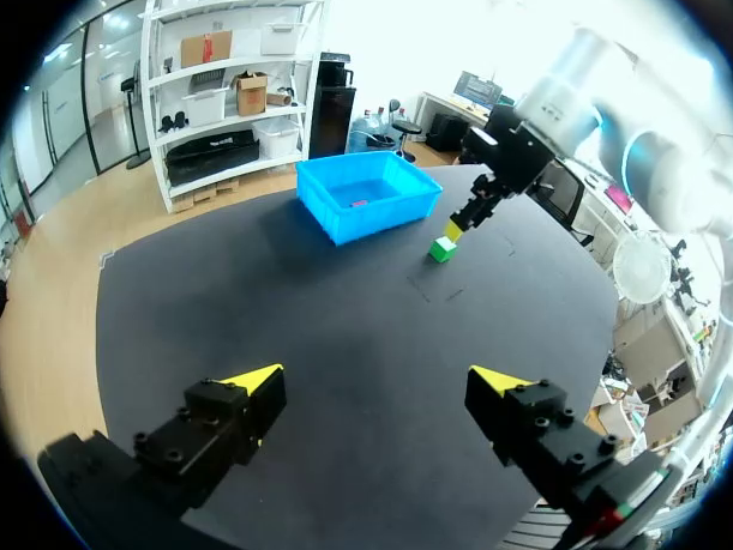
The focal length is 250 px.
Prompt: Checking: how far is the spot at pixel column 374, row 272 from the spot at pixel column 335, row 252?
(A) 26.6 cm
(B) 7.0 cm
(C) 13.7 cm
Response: (B)

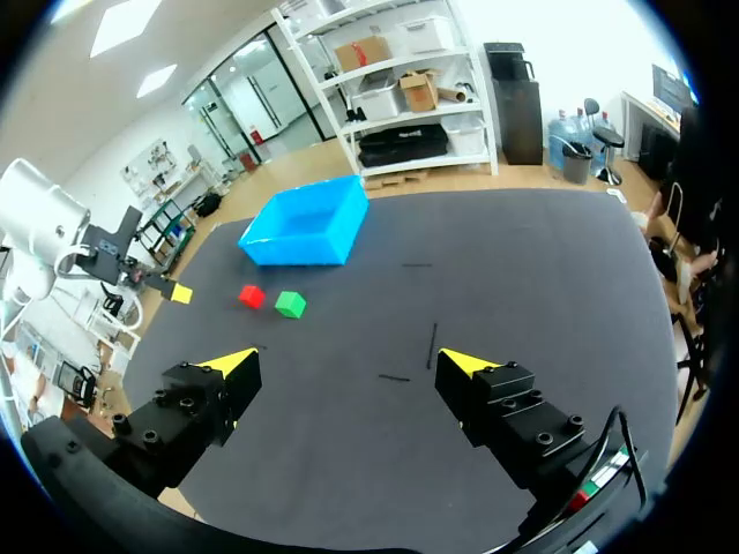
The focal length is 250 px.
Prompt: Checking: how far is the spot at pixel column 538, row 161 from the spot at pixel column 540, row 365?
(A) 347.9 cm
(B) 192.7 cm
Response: (B)

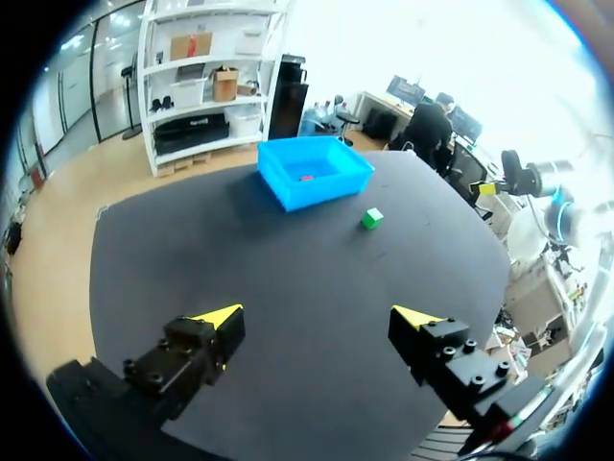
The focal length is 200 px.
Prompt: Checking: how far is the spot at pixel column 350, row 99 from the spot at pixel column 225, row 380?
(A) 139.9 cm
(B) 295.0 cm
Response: (B)

